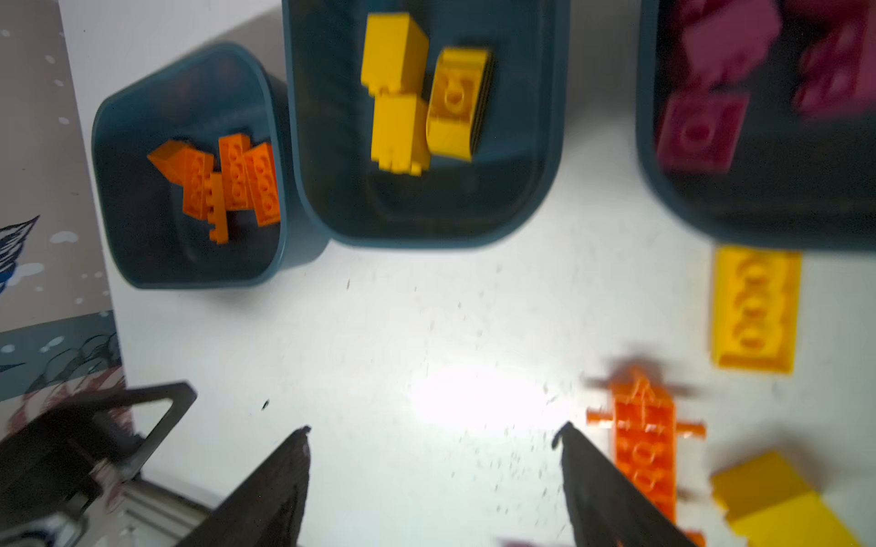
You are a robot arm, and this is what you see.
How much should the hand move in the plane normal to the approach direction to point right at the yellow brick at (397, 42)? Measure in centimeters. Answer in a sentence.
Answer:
To line the gripper up with the yellow brick at (397, 42) in its own frame, it should move 2.3 cm left and 12.0 cm up.
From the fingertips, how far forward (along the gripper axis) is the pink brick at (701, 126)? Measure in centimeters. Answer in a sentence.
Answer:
The pink brick at (701, 126) lies ahead of the gripper tips, along the gripper axis, by 10.7 cm.
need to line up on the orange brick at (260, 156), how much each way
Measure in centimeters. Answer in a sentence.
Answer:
Aligning the claw with the orange brick at (260, 156) in the end effector's frame takes 16.1 cm left and 4.5 cm up.
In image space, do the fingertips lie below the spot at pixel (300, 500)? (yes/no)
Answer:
No.
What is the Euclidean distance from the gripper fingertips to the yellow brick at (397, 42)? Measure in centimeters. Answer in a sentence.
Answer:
Right now, the yellow brick at (397, 42) is 21.5 cm from the gripper tips.
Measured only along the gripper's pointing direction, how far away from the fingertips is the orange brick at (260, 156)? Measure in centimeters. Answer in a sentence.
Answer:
Along where the gripper points, the separation between its tips and the orange brick at (260, 156) is 24.0 cm.
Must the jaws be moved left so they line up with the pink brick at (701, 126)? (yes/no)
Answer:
no
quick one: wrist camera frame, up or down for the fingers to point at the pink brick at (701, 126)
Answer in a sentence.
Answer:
To point right at the pink brick at (701, 126), the image-frame shift for the gripper is up.
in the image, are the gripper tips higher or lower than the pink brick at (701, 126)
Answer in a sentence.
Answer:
In the image, the gripper tips appear lower than the pink brick at (701, 126).
